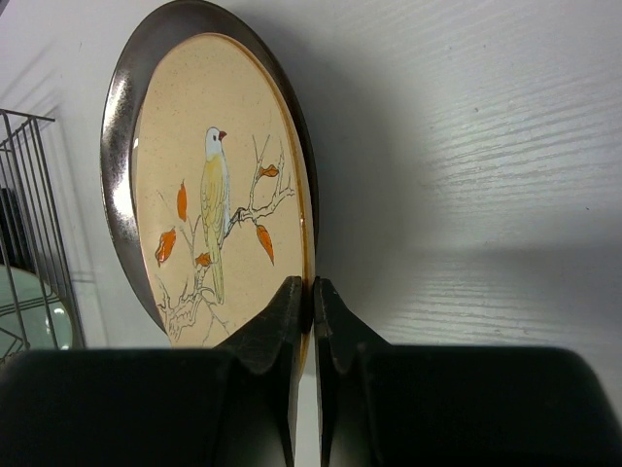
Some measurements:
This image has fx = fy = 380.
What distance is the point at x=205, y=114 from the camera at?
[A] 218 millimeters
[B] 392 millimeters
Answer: A
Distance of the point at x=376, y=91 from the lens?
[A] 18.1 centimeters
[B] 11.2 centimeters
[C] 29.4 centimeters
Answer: A
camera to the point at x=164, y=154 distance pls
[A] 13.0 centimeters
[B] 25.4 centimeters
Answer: B
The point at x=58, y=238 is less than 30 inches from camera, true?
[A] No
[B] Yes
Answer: B
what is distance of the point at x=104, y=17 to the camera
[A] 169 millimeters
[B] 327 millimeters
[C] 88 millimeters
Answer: B
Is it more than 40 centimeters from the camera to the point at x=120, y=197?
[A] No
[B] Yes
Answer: A
